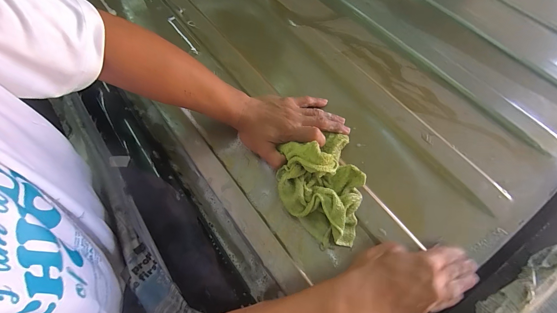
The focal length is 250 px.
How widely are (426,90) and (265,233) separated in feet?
1.244

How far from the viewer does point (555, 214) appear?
14.31 inches

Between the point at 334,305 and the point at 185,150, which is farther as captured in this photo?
the point at 185,150

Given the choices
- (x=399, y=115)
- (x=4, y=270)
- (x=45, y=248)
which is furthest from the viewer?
(x=399, y=115)

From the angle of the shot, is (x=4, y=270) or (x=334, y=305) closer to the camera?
(x=4, y=270)

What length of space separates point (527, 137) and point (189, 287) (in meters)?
0.583

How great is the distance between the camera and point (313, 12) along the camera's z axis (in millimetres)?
541

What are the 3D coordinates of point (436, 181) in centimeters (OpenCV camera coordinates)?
(24.2, 3.9, 38.7)

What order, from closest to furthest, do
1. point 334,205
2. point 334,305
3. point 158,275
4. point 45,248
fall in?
1. point 45,248
2. point 334,305
3. point 334,205
4. point 158,275

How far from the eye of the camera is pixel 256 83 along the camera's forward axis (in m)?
0.464

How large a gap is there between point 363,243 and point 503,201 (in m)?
0.219

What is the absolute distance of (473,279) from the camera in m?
0.322

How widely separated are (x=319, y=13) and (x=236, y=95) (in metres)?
0.302

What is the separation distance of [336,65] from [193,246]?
15.86 inches

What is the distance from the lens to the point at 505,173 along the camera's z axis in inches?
15.32

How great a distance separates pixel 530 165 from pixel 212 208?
502 millimetres

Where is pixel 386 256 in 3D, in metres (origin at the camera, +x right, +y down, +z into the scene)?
(0.127, 0.118, 0.295)

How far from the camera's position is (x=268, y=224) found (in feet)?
1.201

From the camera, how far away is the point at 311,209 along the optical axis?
348mm

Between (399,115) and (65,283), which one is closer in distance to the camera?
(65,283)

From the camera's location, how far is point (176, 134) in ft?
1.424

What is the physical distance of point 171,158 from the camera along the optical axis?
43.2 cm

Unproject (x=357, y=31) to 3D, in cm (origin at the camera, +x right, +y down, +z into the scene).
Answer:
(16.1, -25.5, 51.3)
